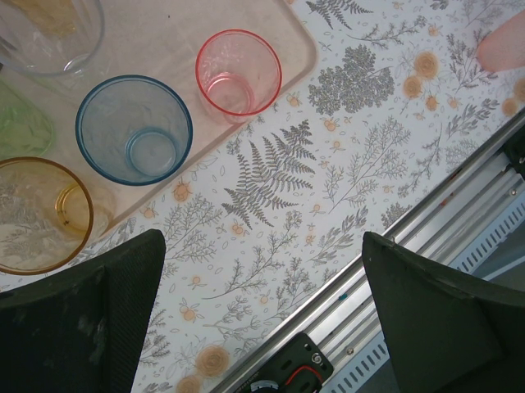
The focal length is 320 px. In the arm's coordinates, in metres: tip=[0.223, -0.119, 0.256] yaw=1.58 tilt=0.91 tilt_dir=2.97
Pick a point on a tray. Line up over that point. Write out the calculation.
Tray: pixel (164, 41)
Where the gripper would land: (219, 217)
Error right in the picture ≈ -0.065 m
Error up in the picture ≈ 0.209 m
Picture right, in the arm's axes = (cos(yaw), sin(yaw)) = (cos(1.58), sin(1.58)) = (-0.009, 1.000)
Picture up, in the arm's axes = (-sin(yaw), cos(yaw)) = (-1.000, -0.009)
Move = error right * picture right + error up * picture up = -0.065 * (-0.009, 1.000) + 0.209 * (-1.000, -0.009) = (-0.208, -0.067) m
Goal = tip + move = (0.223, -0.119) + (-0.208, -0.067) = (0.015, -0.186) m
Distance to move = sqrt((-0.208)^2 + (-0.067)^2) = 0.219 m
Already lined up (within 0.02 m)? 0.219 >= 0.02, so no
